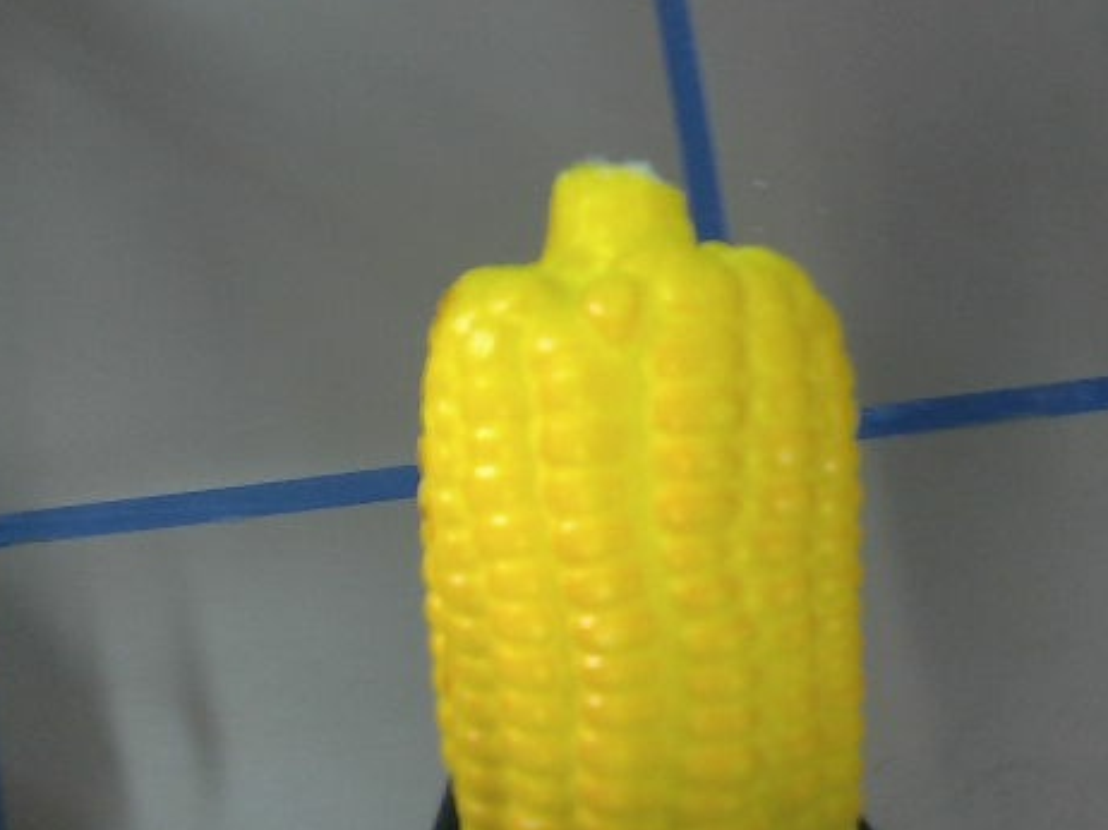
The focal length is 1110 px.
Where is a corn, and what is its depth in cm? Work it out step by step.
Location: (639, 497)
Edges: (426, 580), (858, 574)
Size in pixels = √((858 − 426)² + (580 − 574)²) = 432 px
Physical size ≈ 4.7 cm
Depth = focal length × physical size / size in pixels = 1110 × 4.7 / 432 = 12.1 cm
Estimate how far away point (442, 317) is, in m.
0.122
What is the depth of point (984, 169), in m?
0.326
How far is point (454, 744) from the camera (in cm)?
12.2
